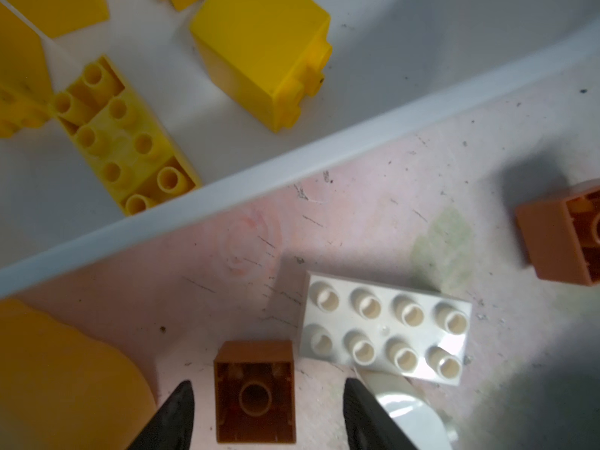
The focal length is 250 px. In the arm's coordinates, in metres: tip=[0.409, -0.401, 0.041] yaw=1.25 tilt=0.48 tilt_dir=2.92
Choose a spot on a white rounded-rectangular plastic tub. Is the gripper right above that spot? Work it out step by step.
White rounded-rectangular plastic tub: pixel (19, 216)
Where the gripper would land: (267, 375)
Error right in the image ≈ -0.119 m
Error up in the image ≈ 0.064 m
Image right, in the arm's axes = (cos(yaw), sin(yaw)) = (cos(1.25), sin(1.25)) = (0.315, 0.949)
Image up, in the arm's axes = (-sin(yaw), cos(yaw)) = (-0.949, 0.315)
Move = error right × image right + error up × image up = -0.119 × (0.315, 0.949) + 0.064 × (-0.949, 0.315) = (-0.098, -0.093) m
New position = tip + move = (0.409, -0.401) + (-0.098, -0.093) = (0.311, -0.494) m
Length of the move = √((-0.098)² + (-0.093)²) = 0.135 m
Lined up (within 0.02 m)? 0.135 ≥ 0.02, so no
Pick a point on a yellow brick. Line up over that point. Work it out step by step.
Yellow brick: pixel (139, 165)
Where the gripper would land: (267, 375)
Error right in the image ≈ -0.051 m
Error up in the image ≈ 0.080 m
Image right, in the arm's axes = (cos(yaw), sin(yaw)) = (cos(1.25), sin(1.25)) = (0.315, 0.949)
Image up, in the arm's axes = (-sin(yaw), cos(yaw)) = (-0.949, 0.315)
Move = error right × image right + error up × image up = -0.051 × (0.315, 0.949) + 0.080 × (-0.949, 0.315) = (-0.092, -0.023) m
New position = tip + move = (0.409, -0.401) + (-0.092, -0.023) = (0.317, -0.424) m
Length of the move = √((-0.092)² + (-0.023)²) = 0.095 m
Lined up to begin with (within 0.02 m)? 0.095 ≥ 0.02, so no
